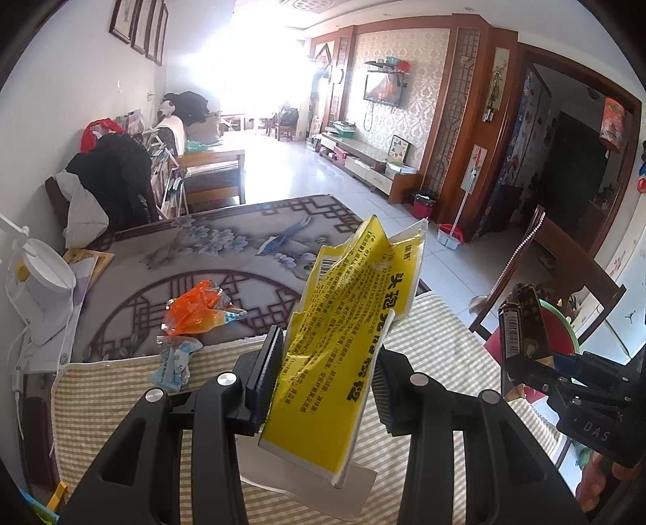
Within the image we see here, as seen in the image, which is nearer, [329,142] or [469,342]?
[469,342]

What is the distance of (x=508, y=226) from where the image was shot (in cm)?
267.2

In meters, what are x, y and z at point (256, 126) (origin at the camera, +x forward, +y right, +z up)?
(4.513, -1.438, 3.124)

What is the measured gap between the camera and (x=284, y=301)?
412 mm

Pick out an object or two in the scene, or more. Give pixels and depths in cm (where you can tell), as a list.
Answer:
- orange wrapper (194, 311): 31.4 cm
- crumpled yellow packet (343, 323)

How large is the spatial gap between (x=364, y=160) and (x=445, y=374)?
2.939m

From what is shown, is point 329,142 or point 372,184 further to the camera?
point 329,142

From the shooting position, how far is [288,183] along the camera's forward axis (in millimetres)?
2699

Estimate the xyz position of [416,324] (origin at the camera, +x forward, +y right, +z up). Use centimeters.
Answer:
(40.5, 16.3, -9.0)

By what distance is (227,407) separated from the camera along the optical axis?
6.4 centimetres

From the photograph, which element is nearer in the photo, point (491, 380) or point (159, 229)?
point (491, 380)

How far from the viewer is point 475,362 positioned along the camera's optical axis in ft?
1.143

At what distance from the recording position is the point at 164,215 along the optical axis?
0.932 m

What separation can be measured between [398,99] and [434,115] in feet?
2.099

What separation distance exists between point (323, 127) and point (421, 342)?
4534mm

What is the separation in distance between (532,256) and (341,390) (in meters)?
3.441

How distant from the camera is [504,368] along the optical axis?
0.136 metres

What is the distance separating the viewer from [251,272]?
45.5 centimetres
